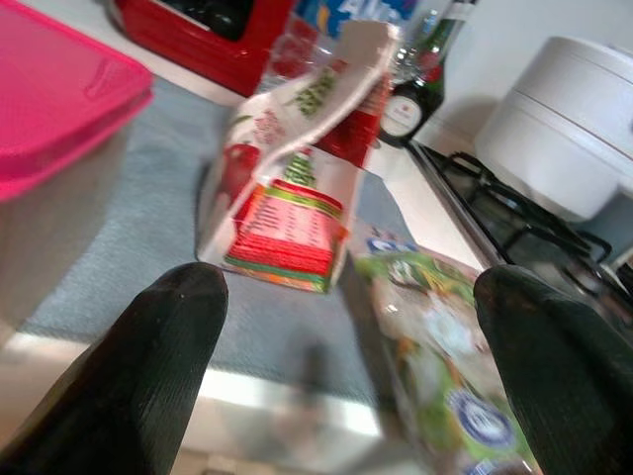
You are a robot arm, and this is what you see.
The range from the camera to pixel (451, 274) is 24 centimeters.
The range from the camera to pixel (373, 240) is 23 centimeters.
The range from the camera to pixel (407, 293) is 20 centimeters.
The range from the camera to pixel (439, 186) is 49 centimeters.
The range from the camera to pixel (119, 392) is 6 centimeters.
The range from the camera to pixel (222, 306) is 10 centimeters.
